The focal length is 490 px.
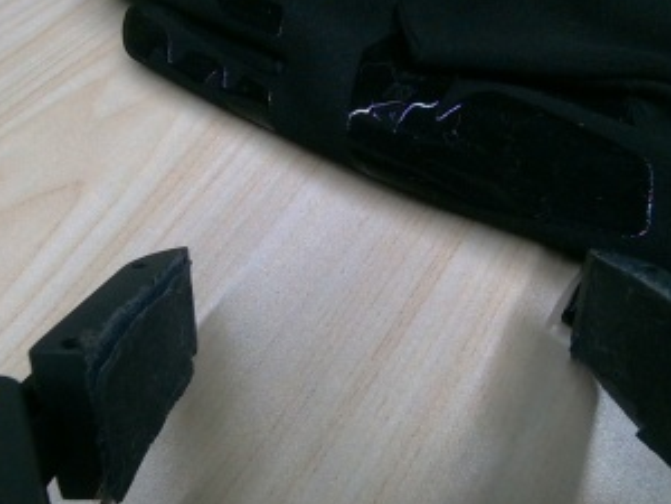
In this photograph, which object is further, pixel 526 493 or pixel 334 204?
pixel 334 204

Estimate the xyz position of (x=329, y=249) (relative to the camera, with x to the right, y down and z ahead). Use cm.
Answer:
(-0.1, -0.1, 11.5)

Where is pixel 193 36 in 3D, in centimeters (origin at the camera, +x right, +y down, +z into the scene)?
(-4.0, -6.0, 13.5)

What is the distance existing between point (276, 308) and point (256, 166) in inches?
1.55

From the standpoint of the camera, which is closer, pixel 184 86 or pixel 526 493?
pixel 526 493

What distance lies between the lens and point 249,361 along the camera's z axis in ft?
0.339

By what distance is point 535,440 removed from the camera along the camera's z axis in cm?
9.6

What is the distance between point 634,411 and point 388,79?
8.1 cm

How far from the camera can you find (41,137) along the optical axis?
0.429 feet

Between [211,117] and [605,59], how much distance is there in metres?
0.100

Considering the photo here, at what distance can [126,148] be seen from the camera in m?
0.129

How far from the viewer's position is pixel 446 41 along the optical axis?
11.6 cm

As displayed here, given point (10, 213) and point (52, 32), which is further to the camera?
point (52, 32)

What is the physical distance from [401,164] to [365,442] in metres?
0.063

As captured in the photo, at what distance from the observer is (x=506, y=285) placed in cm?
11.1

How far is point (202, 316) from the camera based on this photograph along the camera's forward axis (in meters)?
0.108

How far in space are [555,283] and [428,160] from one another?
0.041 m

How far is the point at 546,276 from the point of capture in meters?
0.112

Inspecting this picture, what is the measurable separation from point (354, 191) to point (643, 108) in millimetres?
68

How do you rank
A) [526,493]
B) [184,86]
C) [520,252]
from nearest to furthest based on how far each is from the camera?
1. [526,493]
2. [520,252]
3. [184,86]

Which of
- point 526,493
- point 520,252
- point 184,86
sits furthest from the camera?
point 184,86

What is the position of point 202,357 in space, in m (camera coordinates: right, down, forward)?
(-0.028, 0.022, 0.104)

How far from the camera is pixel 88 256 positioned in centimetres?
11.5
